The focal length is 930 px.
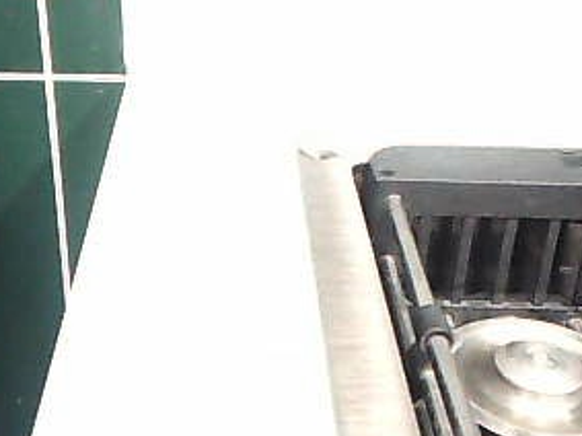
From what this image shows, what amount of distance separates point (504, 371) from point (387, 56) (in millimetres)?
229

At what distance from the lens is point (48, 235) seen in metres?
0.599

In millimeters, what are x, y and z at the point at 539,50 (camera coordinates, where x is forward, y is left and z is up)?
(548, -145, 98)

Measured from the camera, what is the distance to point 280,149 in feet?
1.481

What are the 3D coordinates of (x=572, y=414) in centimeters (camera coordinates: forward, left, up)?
(37.1, -11.2, -7.8)

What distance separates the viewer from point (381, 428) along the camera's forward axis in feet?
0.877

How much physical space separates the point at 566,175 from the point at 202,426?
0.233 m

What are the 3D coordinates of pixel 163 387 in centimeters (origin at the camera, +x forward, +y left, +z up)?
(28.0, 3.8, -5.1)

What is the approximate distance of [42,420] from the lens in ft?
0.865

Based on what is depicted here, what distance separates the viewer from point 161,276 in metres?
0.337

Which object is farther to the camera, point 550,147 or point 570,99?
point 570,99

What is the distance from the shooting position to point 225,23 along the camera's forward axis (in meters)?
0.535

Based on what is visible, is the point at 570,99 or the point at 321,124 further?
the point at 570,99

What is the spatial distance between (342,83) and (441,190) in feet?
0.478

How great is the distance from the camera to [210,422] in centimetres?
26.6

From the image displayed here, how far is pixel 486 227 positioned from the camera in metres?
0.431

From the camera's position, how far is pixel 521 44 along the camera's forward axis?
1.794 feet

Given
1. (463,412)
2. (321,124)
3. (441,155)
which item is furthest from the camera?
(321,124)

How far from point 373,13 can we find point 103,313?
289mm

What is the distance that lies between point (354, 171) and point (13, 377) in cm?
33.7

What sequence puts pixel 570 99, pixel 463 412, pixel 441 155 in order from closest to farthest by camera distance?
pixel 463 412, pixel 441 155, pixel 570 99

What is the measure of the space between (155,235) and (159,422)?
0.114 meters
